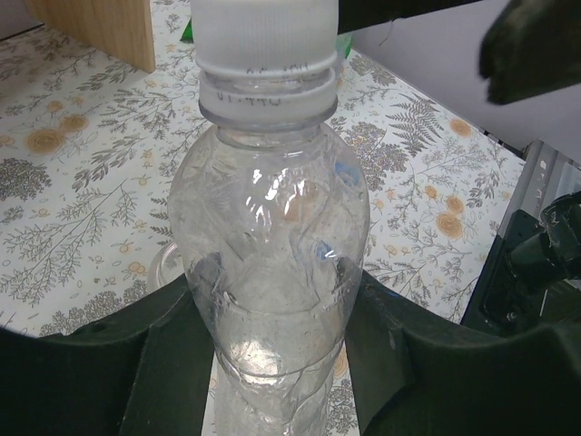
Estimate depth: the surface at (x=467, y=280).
45.3 cm

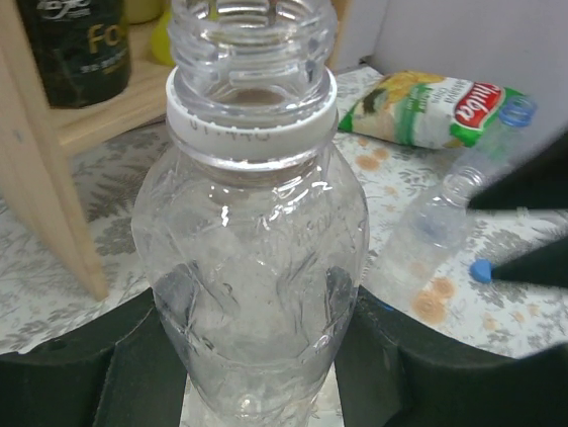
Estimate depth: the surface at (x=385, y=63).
91.9 cm

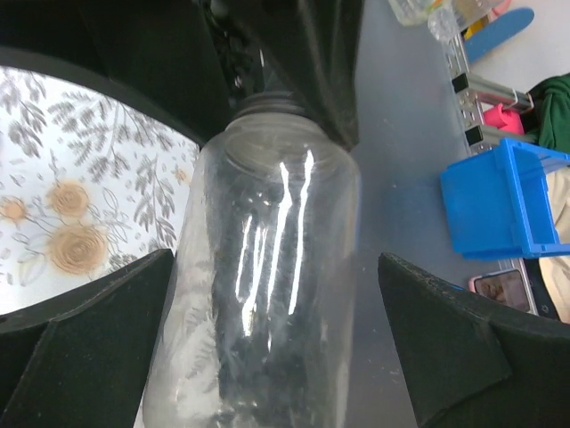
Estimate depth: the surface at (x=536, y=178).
61.6 cm

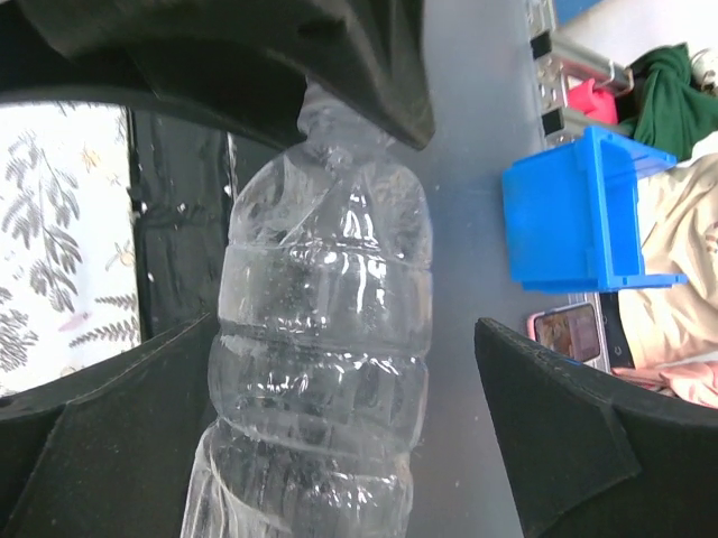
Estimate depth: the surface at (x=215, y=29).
6.9 cm

